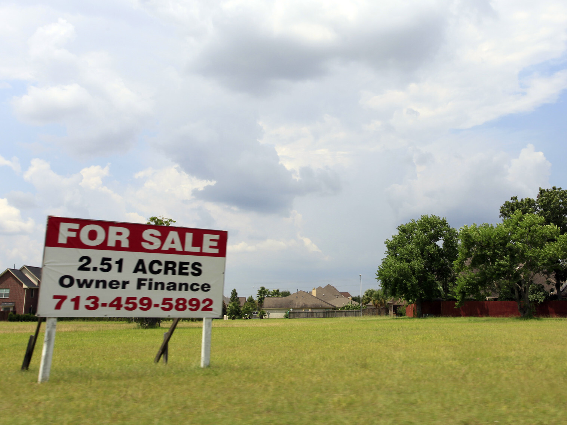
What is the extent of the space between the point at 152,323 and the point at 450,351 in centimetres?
3369

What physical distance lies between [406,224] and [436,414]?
56260 mm

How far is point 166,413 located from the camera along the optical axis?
24.5 ft

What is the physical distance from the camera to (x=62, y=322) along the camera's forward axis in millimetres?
57812

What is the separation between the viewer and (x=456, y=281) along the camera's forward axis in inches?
1818

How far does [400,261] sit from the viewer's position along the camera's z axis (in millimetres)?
57659

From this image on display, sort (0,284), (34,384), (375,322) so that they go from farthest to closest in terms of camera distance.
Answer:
(0,284) → (375,322) → (34,384)

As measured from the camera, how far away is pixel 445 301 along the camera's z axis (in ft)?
199

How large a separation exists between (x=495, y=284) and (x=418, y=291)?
903 centimetres

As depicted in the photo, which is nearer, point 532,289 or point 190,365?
point 190,365

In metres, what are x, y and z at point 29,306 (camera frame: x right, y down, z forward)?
(-41.57, 15.53, 80.71)

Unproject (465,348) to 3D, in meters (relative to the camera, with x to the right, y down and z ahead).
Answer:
(6.21, 4.67, 15.70)

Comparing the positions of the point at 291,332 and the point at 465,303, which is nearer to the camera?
the point at 291,332

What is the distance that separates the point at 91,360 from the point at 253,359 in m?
4.97

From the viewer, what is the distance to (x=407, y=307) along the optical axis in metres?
69.2

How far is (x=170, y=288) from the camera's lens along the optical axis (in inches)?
504

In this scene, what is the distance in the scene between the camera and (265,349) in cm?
1772

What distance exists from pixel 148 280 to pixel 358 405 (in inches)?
276

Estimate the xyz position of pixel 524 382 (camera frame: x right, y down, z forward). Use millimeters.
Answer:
(4892, 3450, 9232)

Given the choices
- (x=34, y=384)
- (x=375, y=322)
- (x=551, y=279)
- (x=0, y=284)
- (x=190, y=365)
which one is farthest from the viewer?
(x=0, y=284)

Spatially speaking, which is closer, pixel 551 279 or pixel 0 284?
pixel 551 279

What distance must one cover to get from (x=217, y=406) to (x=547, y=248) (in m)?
40.8

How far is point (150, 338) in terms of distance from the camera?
25.9 m
